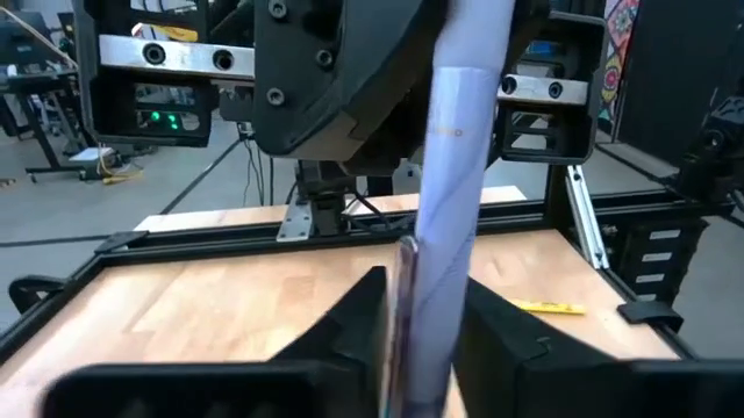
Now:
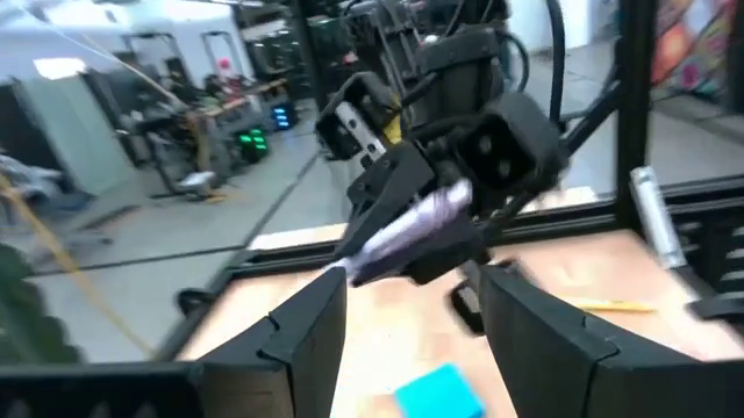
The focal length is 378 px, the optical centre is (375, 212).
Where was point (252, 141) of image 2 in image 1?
[164, 119]
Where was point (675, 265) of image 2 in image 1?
[601, 267]
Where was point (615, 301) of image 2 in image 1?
[546, 303]
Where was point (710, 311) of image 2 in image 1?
[637, 315]
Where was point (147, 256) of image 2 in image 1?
[13, 239]
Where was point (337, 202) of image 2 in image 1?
[253, 188]
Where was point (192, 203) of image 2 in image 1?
[83, 182]
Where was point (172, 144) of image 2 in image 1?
[59, 111]
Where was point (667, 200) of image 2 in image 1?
[593, 201]
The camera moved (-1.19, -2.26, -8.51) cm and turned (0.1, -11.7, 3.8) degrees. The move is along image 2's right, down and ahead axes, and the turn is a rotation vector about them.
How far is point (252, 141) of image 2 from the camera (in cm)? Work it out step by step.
Same point in image 1: (164, 119)
Lens distortion: small
Corrected for the turn = (164, 119) rotated by (-0.1, 11.7, -3.8) degrees = (251, 138)
Parallax in y = 138 - 141 = -3 px, too small to triangulate
Depth by eye ≈ 518.8 cm
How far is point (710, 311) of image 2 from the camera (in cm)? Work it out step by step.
Same point in image 1: (637, 315)
Lens distortion: small
Corrected for the turn = (637, 315) rotated by (-0.1, 11.7, -3.8) degrees = (781, 312)
Parallax in x = 781 - 710 = 71 px
Pixels from centre = 781 - 375 = 406 px
Depth = (focal length * move right - pixels from centre * move ahead) / parallax = (378 * (-1.19) - 406 * (-8.51)) / 71 = (-449.82 - (-3455.06)) / 71 = 3005.24 / 71 = 42.3 cm
